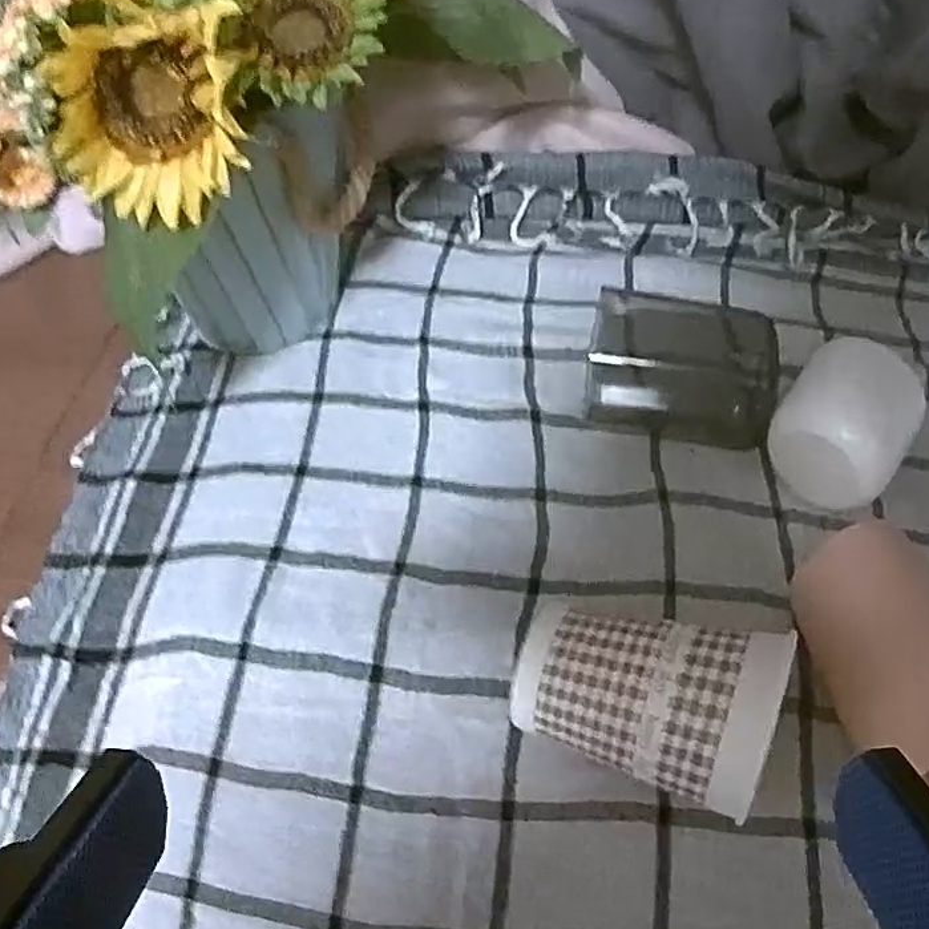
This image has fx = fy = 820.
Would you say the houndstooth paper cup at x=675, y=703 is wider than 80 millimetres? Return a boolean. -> false
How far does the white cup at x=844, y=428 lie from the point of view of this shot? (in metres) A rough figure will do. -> That's 0.34 metres.
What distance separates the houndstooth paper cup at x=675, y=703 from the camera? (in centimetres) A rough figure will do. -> 26 centimetres or so.
